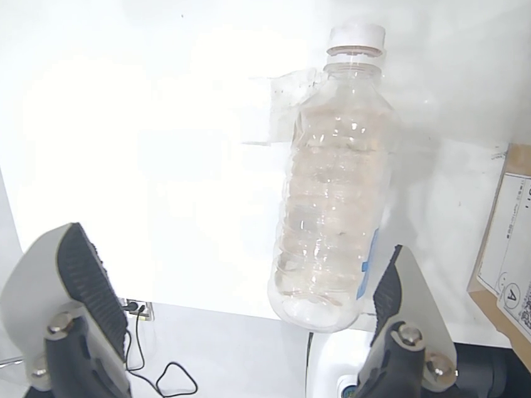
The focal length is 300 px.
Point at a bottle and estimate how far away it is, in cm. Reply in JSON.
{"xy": [335, 192], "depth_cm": 16.7}
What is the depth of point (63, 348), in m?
0.081
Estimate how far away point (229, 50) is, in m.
0.207
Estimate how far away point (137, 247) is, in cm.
28.3
